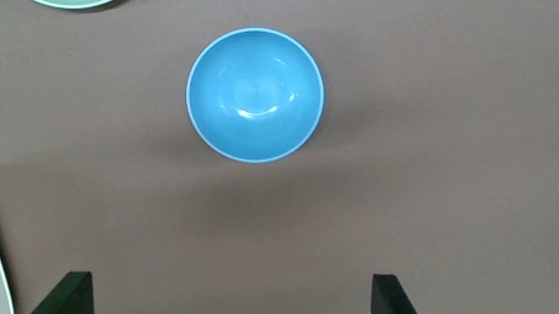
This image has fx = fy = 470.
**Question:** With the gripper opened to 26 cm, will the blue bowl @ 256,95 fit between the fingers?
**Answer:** Yep

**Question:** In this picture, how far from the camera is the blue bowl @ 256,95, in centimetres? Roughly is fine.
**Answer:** 50

